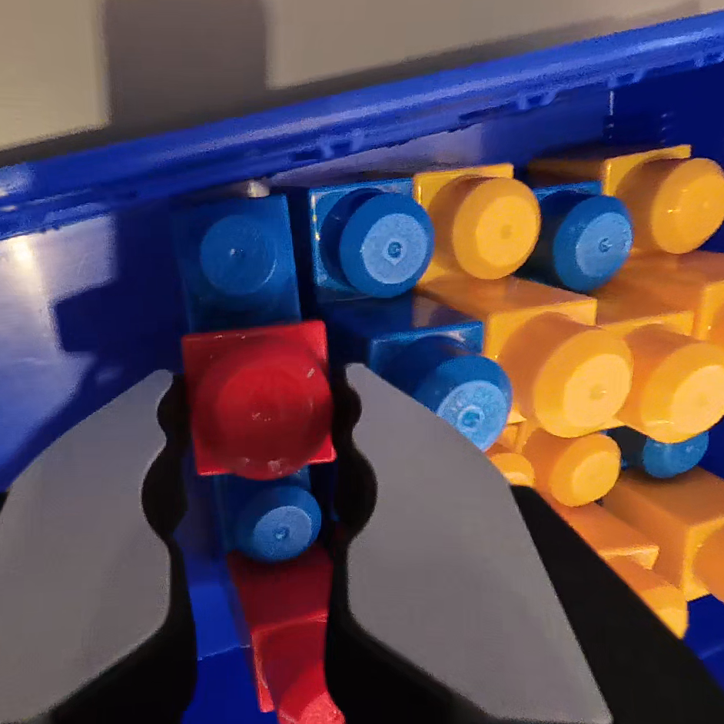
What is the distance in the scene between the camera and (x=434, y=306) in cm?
16.8

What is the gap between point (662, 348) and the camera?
0.166m

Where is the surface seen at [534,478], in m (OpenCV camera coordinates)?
(0.053, 0.039, 0.207)

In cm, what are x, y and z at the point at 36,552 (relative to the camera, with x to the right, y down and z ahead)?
(-4.4, 2.6, 7.5)

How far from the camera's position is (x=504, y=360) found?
0.523 feet

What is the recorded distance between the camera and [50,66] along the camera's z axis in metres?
0.174

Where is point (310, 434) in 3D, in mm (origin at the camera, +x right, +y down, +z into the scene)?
(-11, 15, 118)

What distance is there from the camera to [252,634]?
0.161 meters

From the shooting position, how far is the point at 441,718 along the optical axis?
6.4 cm

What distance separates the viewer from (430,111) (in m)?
0.129

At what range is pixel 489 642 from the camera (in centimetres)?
7.2

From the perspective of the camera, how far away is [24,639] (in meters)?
0.063
